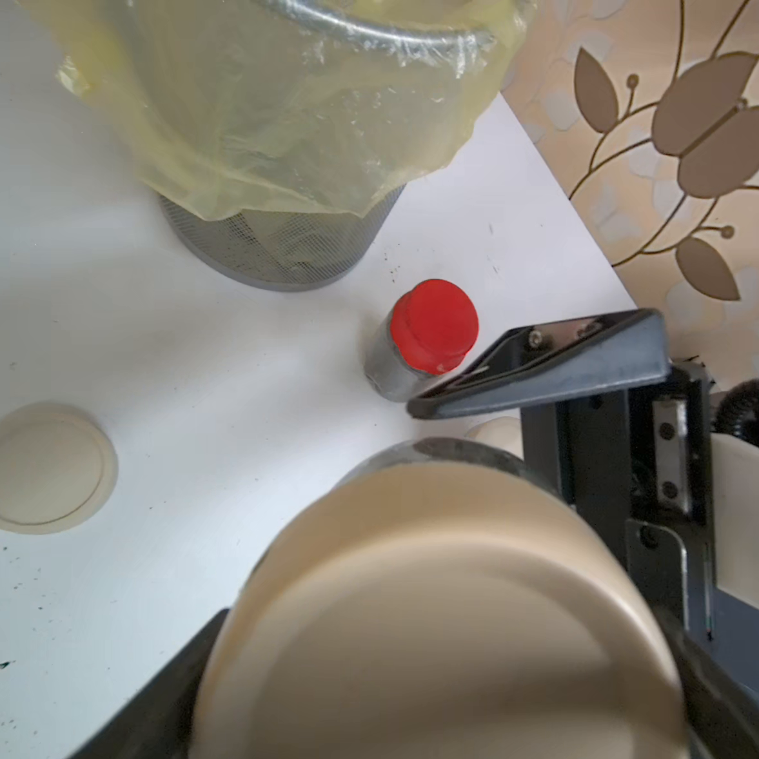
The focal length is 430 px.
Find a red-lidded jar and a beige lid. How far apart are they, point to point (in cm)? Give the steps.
Red-lidded jar: pixel (423, 342), depth ≈ 33.2 cm
Beige lid: pixel (40, 474), depth ≈ 31.3 cm
Offset in the image plane ≈ 29.1 cm
Depth offset = 33.2 - 31.3 = 1.9 cm
Total distance = √(offset in the image plane² + depth offset²) = √(29.1² + 1.9²) = 29.2 cm
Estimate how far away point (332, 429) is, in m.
0.411
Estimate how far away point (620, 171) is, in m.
0.652
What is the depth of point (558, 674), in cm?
6.7
